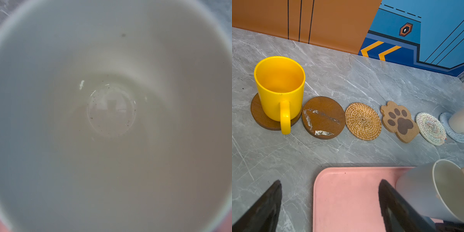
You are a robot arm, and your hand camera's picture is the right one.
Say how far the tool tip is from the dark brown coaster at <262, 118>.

About 9.2 inches.

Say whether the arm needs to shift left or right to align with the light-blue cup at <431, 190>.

Right.

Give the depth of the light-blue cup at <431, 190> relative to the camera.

About 7.8 inches.

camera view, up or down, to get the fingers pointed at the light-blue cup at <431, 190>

Down.

